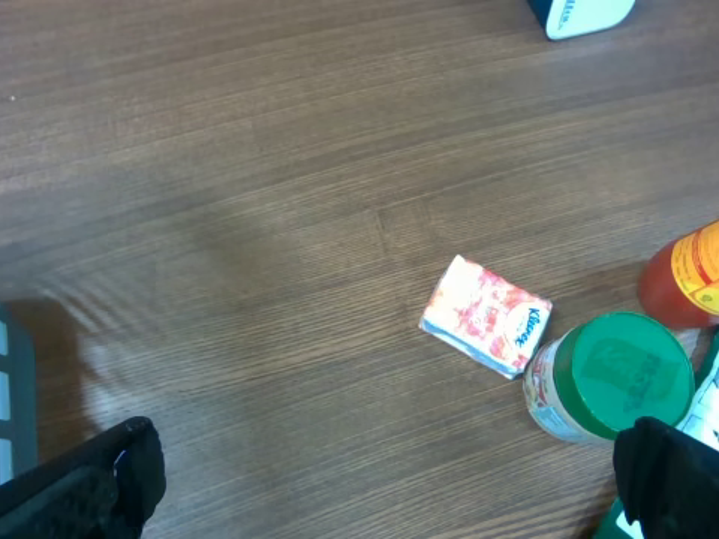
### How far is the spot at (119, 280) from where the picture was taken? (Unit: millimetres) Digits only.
350

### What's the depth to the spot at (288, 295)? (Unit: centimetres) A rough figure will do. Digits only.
34

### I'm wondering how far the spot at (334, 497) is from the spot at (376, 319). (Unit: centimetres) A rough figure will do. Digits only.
12

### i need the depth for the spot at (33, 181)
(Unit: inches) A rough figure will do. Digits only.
15

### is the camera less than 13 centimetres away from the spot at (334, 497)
No.

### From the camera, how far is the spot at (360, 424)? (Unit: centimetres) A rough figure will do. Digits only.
31

